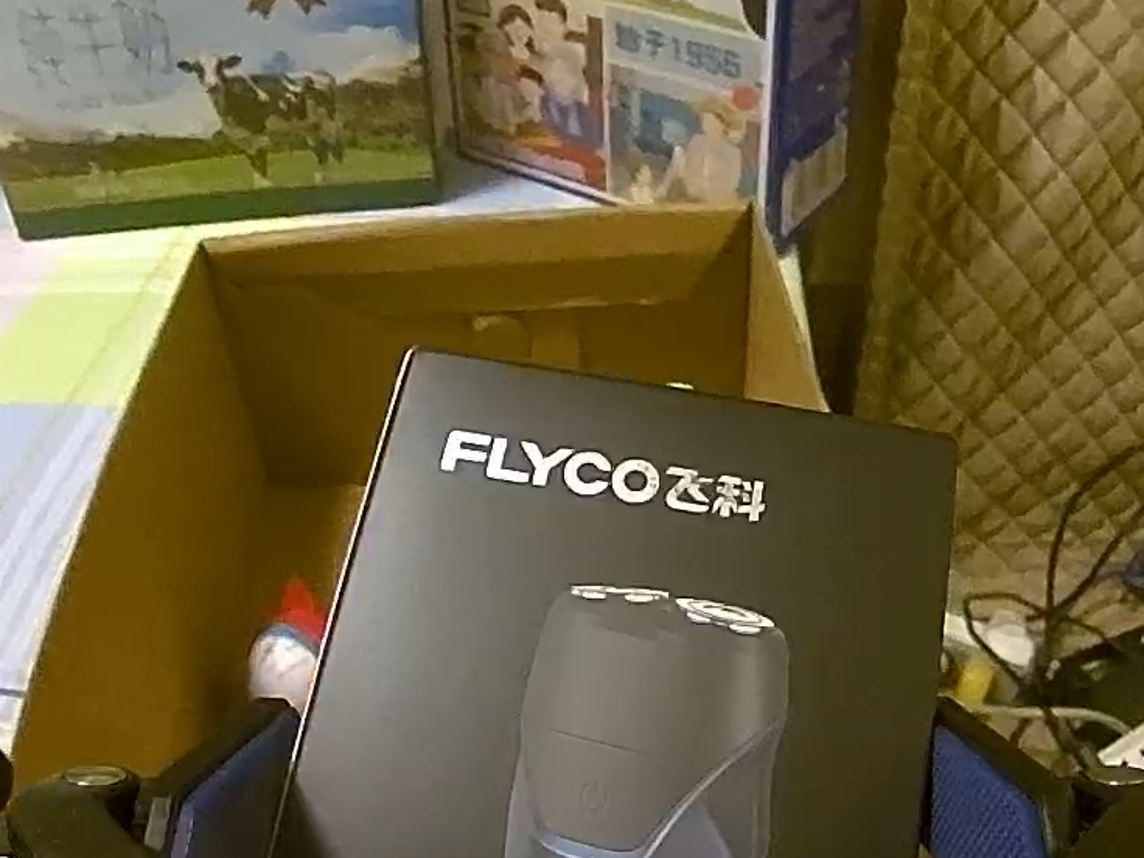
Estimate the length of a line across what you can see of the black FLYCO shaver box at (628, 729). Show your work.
True span ≈ 6.9 cm
Endpoints: (316, 683), (925, 773)
Span in the image = √((925 − 316)² + (773 − 683)²) = 616 px
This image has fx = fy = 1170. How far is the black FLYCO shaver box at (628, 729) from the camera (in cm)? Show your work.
Distance from the camera = focal length × true span / span in the image = 1170 × 6.9 / 616 = 13.1 cm
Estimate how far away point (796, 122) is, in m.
0.57
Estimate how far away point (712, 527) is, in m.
0.14
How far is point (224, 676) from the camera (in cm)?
40.6
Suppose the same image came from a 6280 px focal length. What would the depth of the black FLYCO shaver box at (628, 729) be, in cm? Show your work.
Distance from the camera = focal length × true span / span in the image = 6280 × 6.9 / 616 = 70.3 cm
